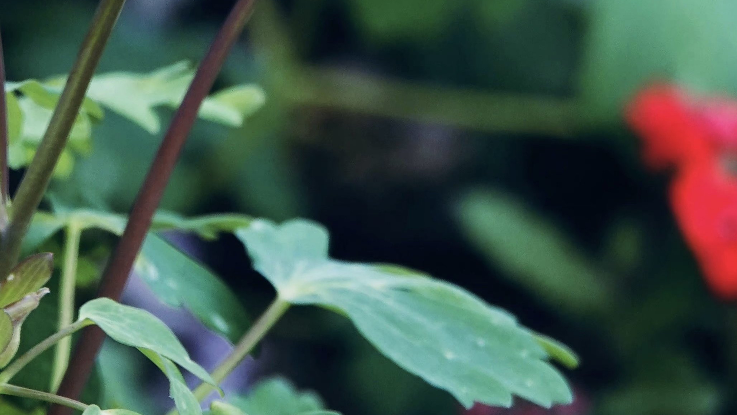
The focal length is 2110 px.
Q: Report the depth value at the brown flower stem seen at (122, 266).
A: Depth: 0.250 m.
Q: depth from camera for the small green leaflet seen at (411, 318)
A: It's about 0.261 m away.
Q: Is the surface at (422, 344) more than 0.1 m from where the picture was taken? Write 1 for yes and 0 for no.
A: 1
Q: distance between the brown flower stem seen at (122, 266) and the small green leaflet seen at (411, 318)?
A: The distance is about 0.038 m.
